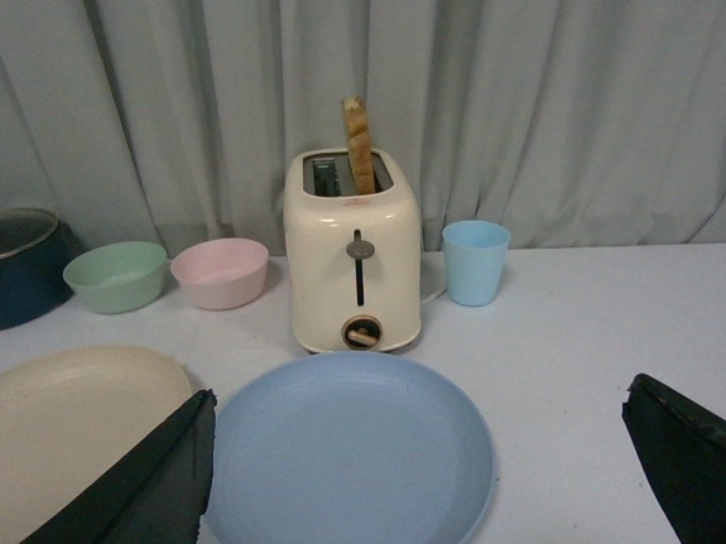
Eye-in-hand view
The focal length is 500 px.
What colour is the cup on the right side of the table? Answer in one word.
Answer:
Blue
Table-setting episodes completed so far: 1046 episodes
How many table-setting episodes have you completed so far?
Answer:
1046 episodes
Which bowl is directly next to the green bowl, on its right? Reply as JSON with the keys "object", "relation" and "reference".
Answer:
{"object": "pink bowl", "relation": "next to", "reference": "green bowl"}
What distance is the spot at pixel column 279, row 357 from the camera at in mm?
Answer:
527
What's the depth of the blue plate at column 347, row 465 in this frame in mm?
Answer:
398
Need the farther of the spot at pixel column 65, row 268 and the spot at pixel column 134, row 505 from the camera.
Answer:
spot at pixel column 65, row 268
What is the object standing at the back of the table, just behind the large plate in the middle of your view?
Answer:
a toaster
Could you figure out which of the spot at pixel column 711, row 176 and the spot at pixel column 472, row 266 is farther away?
Answer:
spot at pixel column 711, row 176
